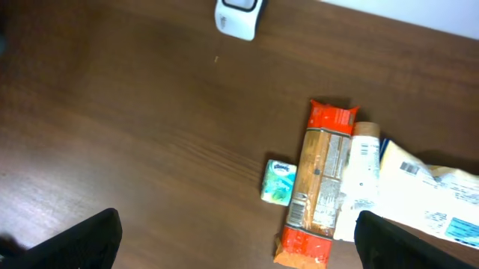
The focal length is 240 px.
The longest side of the tissue pack at column 278, row 181 is approximately 7.7 centimeters.
The tissue pack at column 278, row 181 is approximately 5.4 centimeters in width.
The 3D distance between the orange packet at column 318, row 190 and the scanner at column 239, row 18 comes to 36.6 centimeters.
